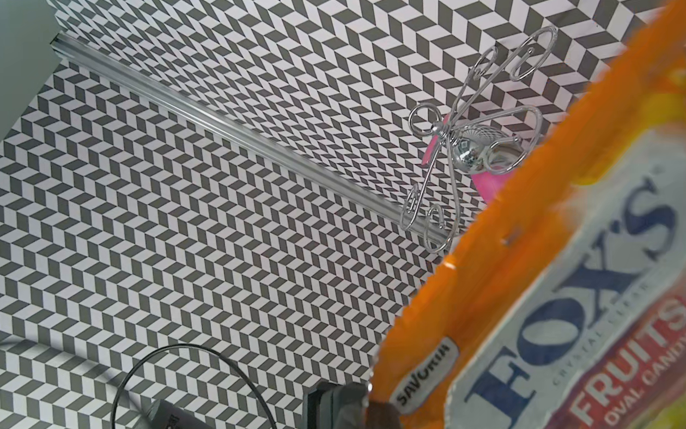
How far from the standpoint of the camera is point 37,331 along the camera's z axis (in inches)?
23.77

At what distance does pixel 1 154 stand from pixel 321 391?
0.772 m

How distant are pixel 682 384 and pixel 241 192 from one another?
2.360ft

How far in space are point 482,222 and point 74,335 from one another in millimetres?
751

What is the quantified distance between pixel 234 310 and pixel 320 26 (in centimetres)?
51.2

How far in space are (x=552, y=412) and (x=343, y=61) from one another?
0.483m

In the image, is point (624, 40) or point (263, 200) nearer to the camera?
point (624, 40)

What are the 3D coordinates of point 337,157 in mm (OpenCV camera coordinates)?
(-13, -112, 772)

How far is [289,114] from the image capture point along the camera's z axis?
688 millimetres

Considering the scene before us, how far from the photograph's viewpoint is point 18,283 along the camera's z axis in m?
0.607

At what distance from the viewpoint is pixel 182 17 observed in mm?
545

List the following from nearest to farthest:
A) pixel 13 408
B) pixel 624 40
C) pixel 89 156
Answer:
pixel 624 40, pixel 13 408, pixel 89 156

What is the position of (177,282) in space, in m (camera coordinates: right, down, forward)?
(-0.317, 0.121, 0.693)

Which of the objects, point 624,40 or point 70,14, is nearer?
point 624,40

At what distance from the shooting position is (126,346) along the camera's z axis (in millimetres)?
644

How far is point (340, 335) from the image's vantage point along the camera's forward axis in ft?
2.580

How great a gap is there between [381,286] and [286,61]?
498 millimetres

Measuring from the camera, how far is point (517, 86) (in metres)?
0.460

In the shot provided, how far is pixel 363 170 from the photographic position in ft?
2.578

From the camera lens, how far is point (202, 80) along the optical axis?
67.9 cm

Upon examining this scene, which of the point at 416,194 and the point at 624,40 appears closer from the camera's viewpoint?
the point at 624,40

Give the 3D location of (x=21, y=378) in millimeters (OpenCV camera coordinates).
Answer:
(-526, 248, 586)

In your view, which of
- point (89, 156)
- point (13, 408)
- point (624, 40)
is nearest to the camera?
point (624, 40)
